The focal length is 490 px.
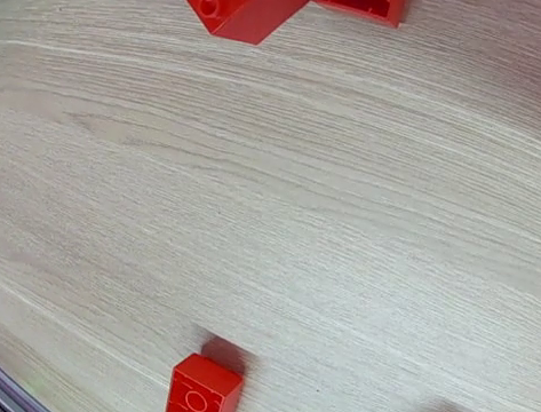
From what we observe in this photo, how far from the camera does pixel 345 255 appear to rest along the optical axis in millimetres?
205

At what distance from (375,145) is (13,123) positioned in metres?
0.24

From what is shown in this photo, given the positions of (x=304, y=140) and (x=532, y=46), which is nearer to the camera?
(x=532, y=46)

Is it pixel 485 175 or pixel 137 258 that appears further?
pixel 137 258

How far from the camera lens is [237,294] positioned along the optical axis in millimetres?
232

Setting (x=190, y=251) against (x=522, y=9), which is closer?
(x=522, y=9)

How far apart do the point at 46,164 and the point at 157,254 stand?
0.326 ft

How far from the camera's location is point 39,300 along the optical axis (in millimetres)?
307

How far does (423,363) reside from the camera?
7.75 inches

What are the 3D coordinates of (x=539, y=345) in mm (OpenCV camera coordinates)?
(115, 56, 173)

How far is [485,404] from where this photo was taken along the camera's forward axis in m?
0.19

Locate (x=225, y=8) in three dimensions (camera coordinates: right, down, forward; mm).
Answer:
(-15, -72, 166)

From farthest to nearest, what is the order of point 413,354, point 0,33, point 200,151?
point 0,33 → point 200,151 → point 413,354

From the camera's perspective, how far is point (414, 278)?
19.4 centimetres

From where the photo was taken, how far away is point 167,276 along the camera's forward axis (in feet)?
0.82

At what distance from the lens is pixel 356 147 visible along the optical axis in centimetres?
19.5

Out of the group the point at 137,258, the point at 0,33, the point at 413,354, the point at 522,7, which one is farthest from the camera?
the point at 0,33

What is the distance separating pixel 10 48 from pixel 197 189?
0.18 m

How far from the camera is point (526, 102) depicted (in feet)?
0.53

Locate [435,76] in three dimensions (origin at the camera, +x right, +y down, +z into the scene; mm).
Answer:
(65, -51, 176)

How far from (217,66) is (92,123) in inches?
3.41

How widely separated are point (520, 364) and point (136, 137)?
0.21 metres

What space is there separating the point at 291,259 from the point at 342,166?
0.05m
